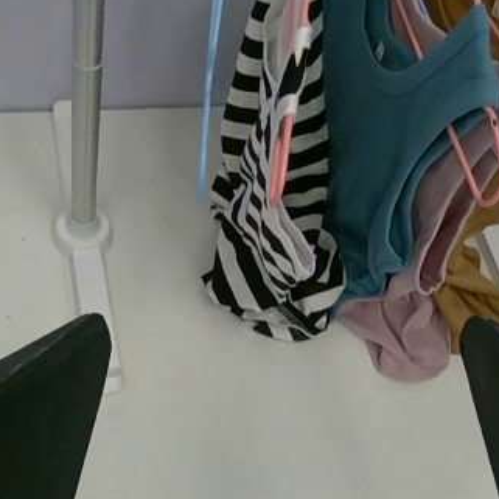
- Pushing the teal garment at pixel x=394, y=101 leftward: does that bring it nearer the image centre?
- Yes.
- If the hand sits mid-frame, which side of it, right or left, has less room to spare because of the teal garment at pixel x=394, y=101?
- Right.
